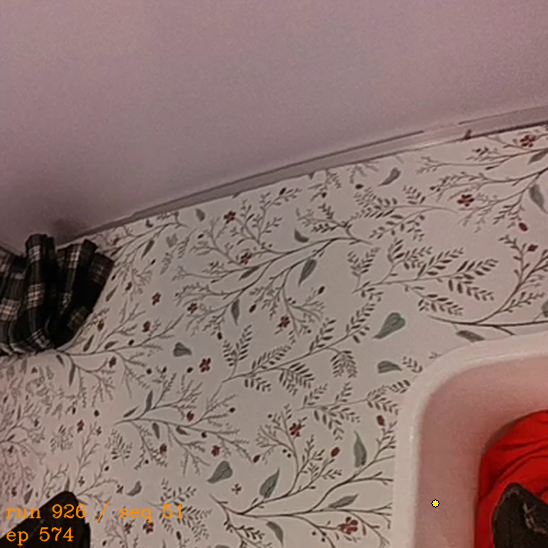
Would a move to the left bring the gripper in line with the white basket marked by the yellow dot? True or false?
false

